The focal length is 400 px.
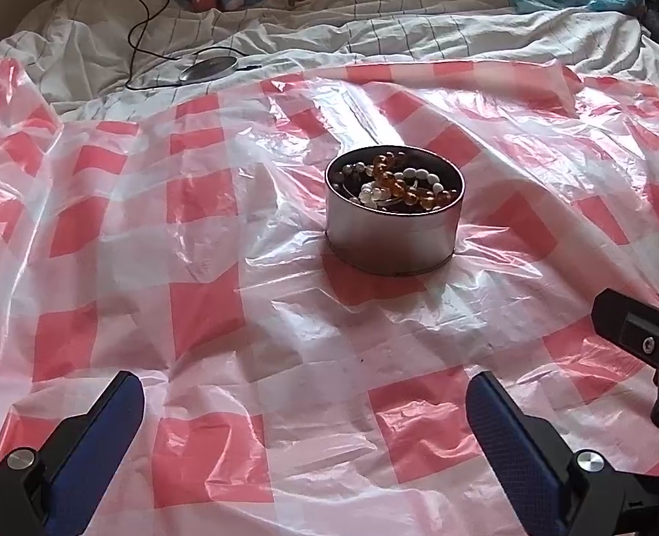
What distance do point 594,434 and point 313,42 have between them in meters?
0.725

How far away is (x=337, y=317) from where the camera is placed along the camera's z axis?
0.765ft

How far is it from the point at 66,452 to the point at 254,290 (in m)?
0.180

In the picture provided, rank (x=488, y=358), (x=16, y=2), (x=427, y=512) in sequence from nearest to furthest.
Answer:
(x=427, y=512)
(x=488, y=358)
(x=16, y=2)

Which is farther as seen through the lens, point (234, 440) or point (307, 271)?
point (307, 271)

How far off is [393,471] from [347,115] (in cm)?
35.8

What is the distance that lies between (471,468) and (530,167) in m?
0.283

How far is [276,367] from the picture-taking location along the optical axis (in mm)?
213

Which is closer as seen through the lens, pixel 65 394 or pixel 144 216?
pixel 65 394

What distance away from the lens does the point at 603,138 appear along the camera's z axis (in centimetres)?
37.3

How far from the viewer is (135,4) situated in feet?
2.083

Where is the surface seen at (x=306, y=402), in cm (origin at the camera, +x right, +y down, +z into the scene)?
(-1.2, 6.9, 20.0)

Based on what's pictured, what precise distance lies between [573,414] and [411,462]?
9.5 cm

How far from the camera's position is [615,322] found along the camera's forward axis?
0.121 metres

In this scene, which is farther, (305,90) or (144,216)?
(305,90)

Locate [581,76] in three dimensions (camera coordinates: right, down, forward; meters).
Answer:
(0.428, -0.315, 0.519)

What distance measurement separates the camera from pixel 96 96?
58.0 centimetres

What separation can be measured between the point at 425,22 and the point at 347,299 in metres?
0.669

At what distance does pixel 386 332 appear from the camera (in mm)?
226

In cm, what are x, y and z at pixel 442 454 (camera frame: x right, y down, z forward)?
(5.6, 9.0, 17.5)

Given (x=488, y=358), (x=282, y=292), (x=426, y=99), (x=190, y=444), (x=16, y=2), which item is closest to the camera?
(x=190, y=444)

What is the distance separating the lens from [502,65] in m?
0.458

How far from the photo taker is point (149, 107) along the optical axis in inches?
19.56
